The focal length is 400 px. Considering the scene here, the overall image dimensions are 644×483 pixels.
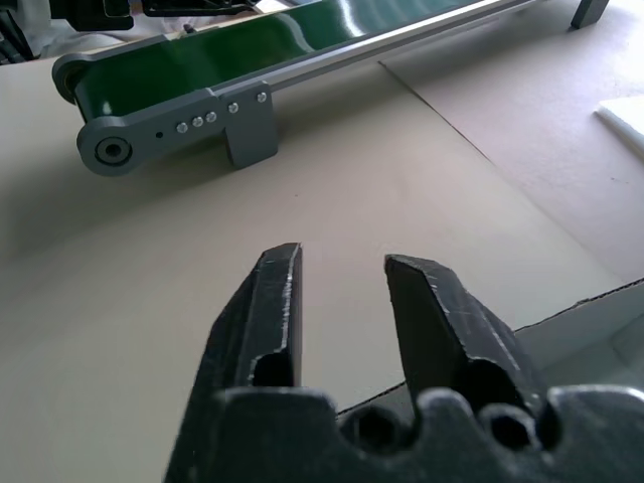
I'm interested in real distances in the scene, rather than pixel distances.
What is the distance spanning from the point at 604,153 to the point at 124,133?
1.072 ft

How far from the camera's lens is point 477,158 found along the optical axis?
0.942 feet

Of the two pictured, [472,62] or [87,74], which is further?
[472,62]

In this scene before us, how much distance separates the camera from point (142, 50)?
27.4 centimetres

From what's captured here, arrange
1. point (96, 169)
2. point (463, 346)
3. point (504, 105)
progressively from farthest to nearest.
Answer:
1. point (504, 105)
2. point (96, 169)
3. point (463, 346)

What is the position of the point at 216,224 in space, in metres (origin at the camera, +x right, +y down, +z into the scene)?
(-0.065, -0.011, 0.256)

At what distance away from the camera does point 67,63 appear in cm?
25.6

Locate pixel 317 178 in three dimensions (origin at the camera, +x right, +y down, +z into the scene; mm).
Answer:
(0, -44, 278)

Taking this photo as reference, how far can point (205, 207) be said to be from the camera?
0.266 m

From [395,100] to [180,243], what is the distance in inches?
8.40

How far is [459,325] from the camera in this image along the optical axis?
0.218 feet

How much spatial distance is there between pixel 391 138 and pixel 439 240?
0.339 feet

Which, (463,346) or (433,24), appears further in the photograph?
(433,24)

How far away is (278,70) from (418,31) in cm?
13.4

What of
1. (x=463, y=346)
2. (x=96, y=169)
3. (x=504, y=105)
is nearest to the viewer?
(x=463, y=346)

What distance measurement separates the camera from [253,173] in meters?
0.287

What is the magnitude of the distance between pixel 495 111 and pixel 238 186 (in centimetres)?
21.4

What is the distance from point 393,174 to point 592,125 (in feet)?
0.560

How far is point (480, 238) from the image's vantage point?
0.780 feet

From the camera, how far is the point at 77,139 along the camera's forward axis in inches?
8.84

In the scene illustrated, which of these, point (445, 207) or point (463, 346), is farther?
point (445, 207)

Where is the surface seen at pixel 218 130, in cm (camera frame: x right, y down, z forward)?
(-6.6, -7.5, 26.4)

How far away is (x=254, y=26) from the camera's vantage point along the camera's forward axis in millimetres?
301
